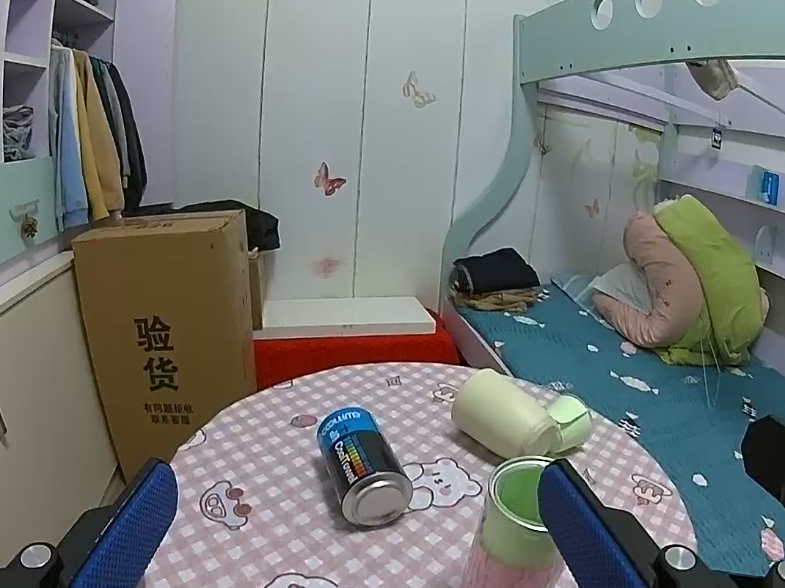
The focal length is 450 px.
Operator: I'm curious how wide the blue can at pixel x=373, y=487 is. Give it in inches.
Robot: About 2.3 in, judging by the image.
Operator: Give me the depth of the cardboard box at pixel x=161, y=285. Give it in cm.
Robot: I'd say 107.2 cm.
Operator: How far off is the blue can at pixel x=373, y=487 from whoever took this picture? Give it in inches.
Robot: Roughly 14.3 in.
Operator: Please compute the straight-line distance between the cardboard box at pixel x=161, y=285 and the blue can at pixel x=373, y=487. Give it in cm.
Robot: Just about 90.7 cm.
